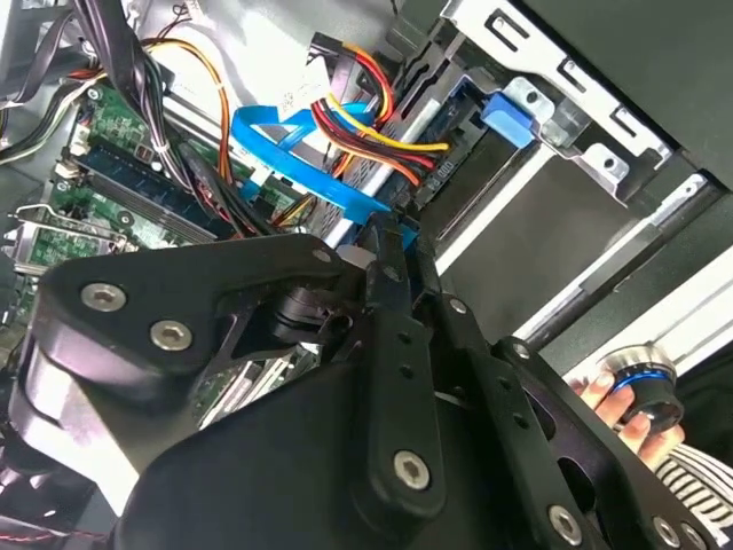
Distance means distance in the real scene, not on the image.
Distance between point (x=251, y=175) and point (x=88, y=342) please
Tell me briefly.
About 20.7 cm apart.

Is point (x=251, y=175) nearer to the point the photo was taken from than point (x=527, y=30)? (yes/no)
no

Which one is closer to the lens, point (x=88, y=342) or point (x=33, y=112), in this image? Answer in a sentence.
I'd say point (x=88, y=342).

